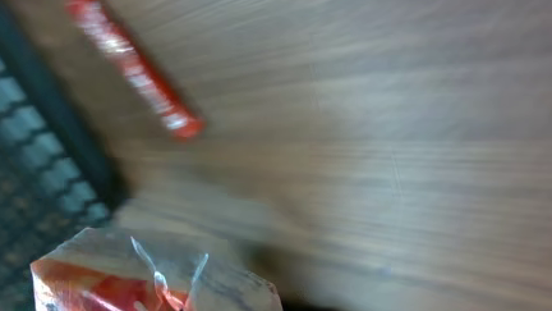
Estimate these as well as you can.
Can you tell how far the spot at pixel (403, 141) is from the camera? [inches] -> 10.5 inches.
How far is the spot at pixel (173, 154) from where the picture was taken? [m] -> It's roughly 0.423 metres from the lens.
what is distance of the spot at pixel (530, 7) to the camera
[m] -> I'd estimate 0.193 metres.
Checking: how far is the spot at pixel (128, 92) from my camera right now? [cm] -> Its depth is about 39.9 centimetres.
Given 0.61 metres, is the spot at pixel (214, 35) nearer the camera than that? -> Yes
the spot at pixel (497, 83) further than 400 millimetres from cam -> No
